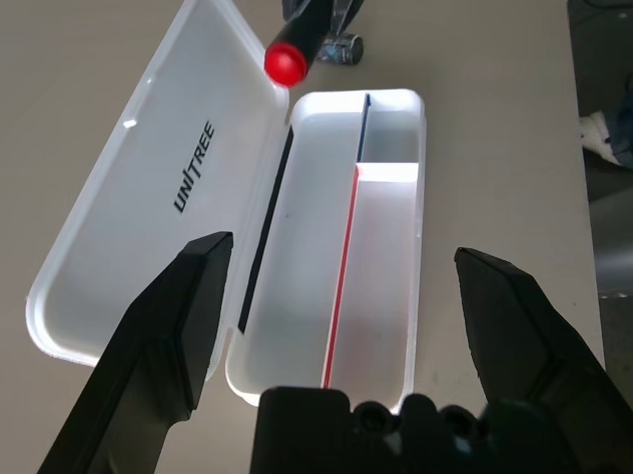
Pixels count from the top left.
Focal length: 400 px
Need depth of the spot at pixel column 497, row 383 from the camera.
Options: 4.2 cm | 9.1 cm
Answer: 9.1 cm
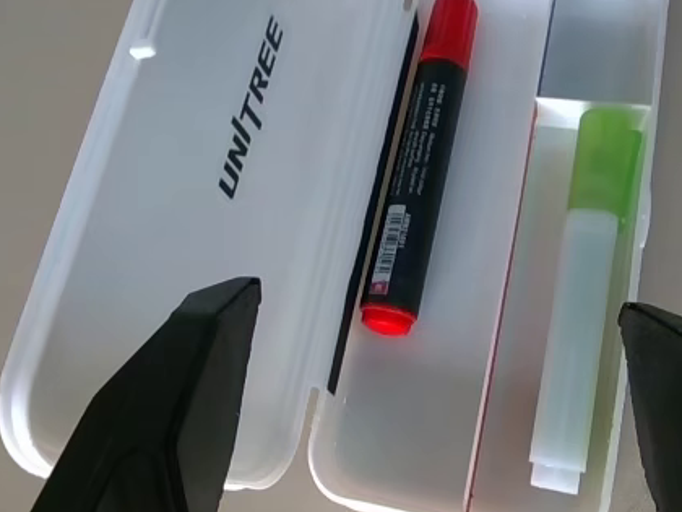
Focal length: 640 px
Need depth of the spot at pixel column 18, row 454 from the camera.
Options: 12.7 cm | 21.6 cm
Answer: 12.7 cm
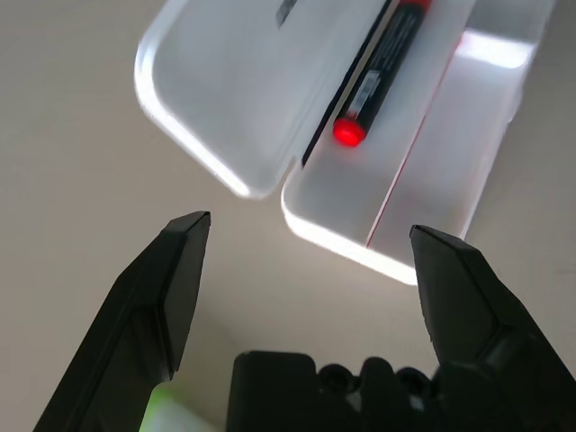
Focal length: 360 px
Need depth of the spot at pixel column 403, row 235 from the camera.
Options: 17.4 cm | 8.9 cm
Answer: 17.4 cm
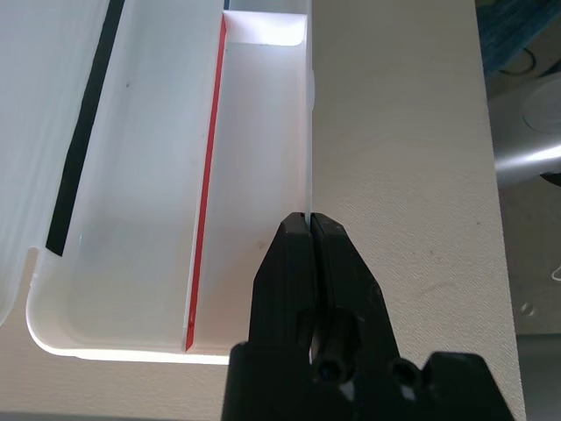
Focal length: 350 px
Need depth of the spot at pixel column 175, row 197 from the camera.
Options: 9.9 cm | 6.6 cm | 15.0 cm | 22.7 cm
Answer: 15.0 cm
